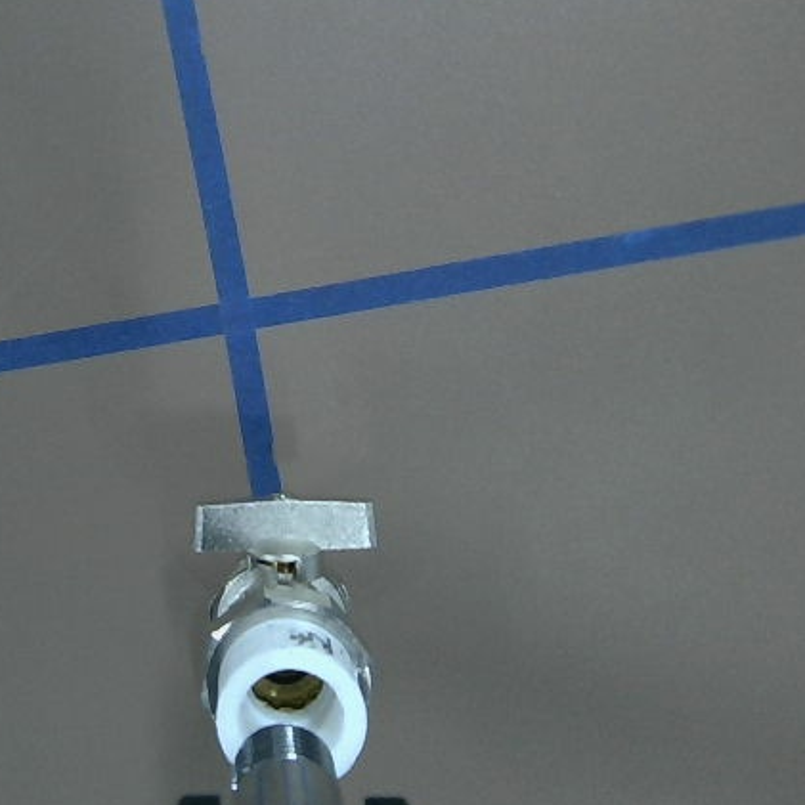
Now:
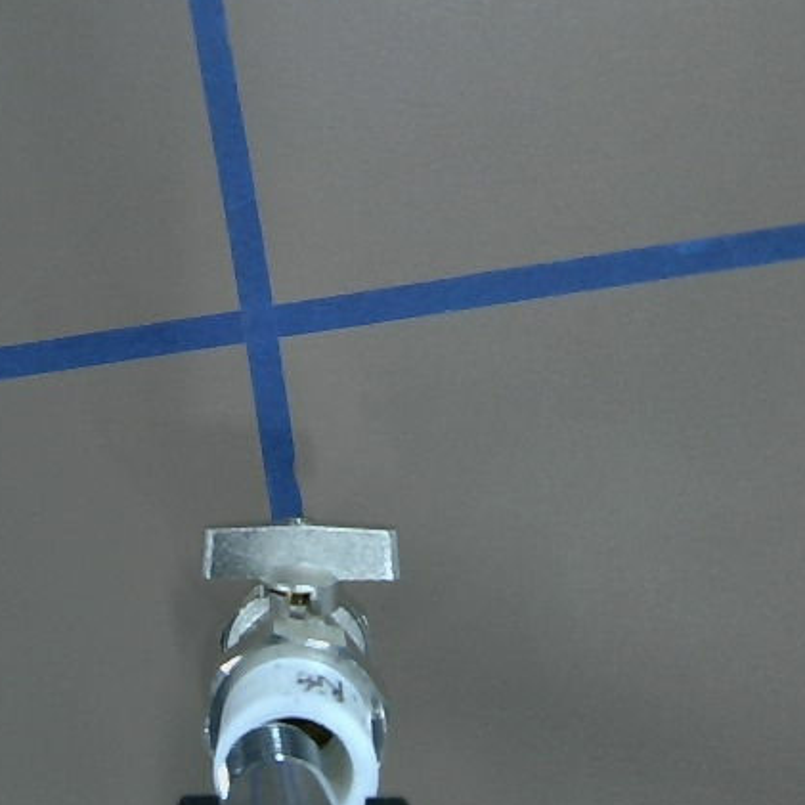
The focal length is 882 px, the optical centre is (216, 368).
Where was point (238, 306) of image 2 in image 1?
[216, 300]
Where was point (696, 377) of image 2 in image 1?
[645, 357]
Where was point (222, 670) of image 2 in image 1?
[214, 637]
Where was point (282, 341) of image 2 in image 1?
[258, 332]
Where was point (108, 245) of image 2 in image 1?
[93, 244]
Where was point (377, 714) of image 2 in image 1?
[362, 670]
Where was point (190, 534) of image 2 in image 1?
[177, 517]
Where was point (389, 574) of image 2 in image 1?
[367, 543]
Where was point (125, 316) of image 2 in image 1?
[110, 311]
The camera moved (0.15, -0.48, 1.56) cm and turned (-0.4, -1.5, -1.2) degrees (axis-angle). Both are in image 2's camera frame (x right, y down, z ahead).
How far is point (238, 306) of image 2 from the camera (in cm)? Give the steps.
In image 1: (216, 300)
Lens distortion: small
With the camera's turn undone = (216, 300) rotated by (0.4, 1.5, 1.2) degrees = (241, 294)
Parallax in y = 294 - 306 = -12 px
Pixels from centre = 294 - 368 = -74 px
Depth = (focal length × move down - pixels from centre × move ahead) / parallax = (882 × (-0.48) - (-74) × 1.56) / (-12) = (-423.36 - (-115.44)) / (-12) = -307.92 / (-12) = 25.7 cm
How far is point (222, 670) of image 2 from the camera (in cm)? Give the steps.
In image 1: (214, 637)
Lens distortion: small
With the camera's turn undone = (214, 637) rotated by (0.4, 1.5, 1.2) degrees = (232, 630)
Parallax in y = 630 - 670 = -40 px
Pixels from centre = 630 - 368 = 262 px
Depth = (focal length × move down - pixels from centre × move ahead) / parallax = (882 × (-0.48) - 262 × 1.56) / (-40) = (-423.36 - 408.72) / (-40) = -832.08 / (-40) = 20.8 cm
